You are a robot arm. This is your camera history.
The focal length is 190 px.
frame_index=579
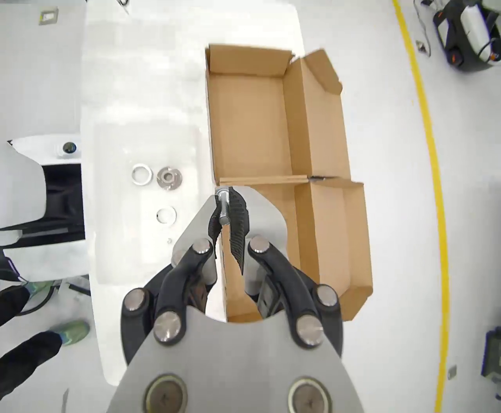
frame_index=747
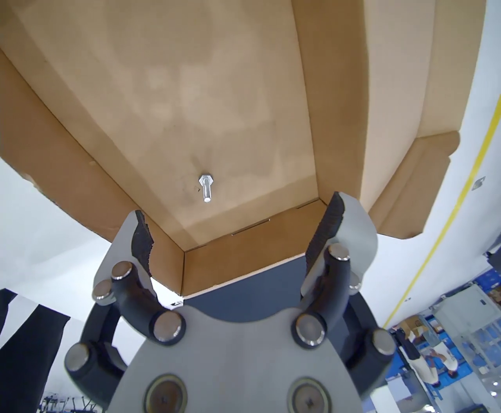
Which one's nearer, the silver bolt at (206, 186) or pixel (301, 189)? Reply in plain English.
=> The silver bolt at (206, 186), it seems.
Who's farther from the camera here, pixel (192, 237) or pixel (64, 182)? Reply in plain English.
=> Pixel (192, 237) is farther.
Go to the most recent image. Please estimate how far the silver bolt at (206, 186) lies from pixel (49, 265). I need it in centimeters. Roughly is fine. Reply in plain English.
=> About 26cm, straight-line.
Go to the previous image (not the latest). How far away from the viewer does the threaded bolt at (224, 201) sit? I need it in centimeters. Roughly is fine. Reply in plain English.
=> I'd estimate 13cm.
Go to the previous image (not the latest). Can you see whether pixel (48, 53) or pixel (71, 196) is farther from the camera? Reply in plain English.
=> Pixel (48, 53) is further away.
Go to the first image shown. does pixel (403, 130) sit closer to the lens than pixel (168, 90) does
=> No.
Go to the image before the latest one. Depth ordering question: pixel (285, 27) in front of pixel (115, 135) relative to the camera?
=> No.
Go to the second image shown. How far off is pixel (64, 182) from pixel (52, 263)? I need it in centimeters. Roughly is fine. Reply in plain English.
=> Estimated: 20cm.
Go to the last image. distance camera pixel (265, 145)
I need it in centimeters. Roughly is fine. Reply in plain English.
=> Roughly 19cm.
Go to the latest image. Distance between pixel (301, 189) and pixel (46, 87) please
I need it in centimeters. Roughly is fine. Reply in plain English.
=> Somewhere around 25cm.
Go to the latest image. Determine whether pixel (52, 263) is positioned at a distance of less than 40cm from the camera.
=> Yes.
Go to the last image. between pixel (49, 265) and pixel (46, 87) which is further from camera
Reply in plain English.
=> Pixel (49, 265), it's more distant.
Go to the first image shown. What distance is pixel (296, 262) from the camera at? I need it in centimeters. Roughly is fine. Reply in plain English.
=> Somewhere near 48cm.
